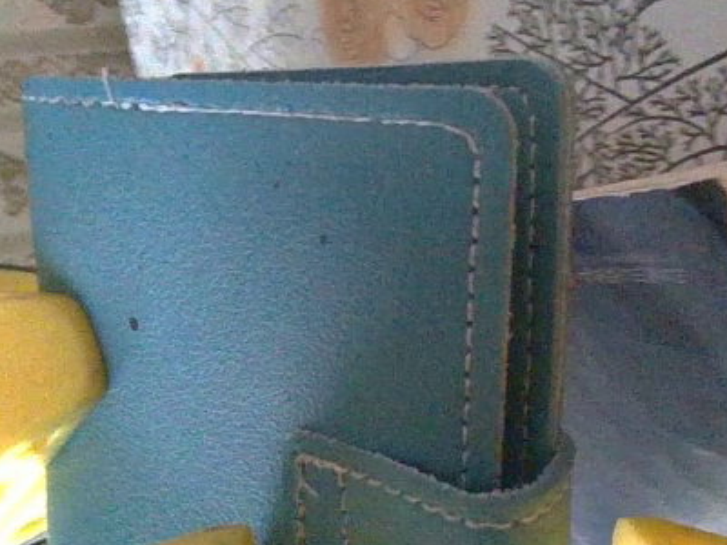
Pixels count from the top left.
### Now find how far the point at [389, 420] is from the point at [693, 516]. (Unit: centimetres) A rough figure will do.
5 cm

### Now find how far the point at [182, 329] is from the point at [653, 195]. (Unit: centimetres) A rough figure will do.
6 cm

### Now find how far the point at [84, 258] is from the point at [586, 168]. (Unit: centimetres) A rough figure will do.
8 cm

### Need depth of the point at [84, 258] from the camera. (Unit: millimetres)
104 mm

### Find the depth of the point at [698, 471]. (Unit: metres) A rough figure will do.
0.09 m

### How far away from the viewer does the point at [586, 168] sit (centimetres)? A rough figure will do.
12 cm

